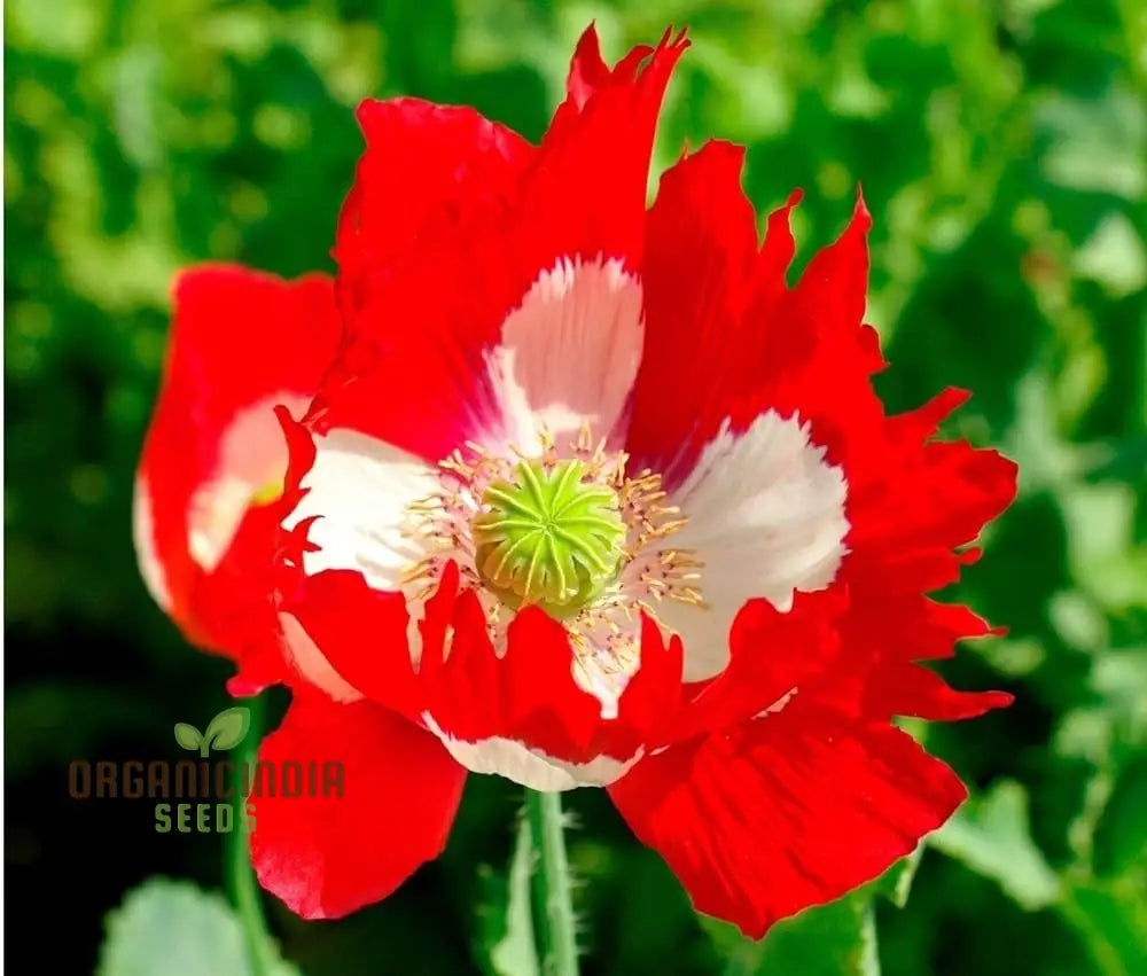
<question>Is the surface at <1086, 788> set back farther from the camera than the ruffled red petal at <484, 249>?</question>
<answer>yep</answer>
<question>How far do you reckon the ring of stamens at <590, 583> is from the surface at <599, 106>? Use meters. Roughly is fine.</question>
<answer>0.06m</answer>
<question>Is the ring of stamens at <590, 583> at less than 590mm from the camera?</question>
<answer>yep</answer>
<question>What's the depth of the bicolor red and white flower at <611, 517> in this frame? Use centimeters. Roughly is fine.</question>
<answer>29cm</answer>
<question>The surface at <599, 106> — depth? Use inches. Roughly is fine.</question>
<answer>11in</answer>
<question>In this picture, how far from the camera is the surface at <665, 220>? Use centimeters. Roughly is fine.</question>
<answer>28cm</answer>
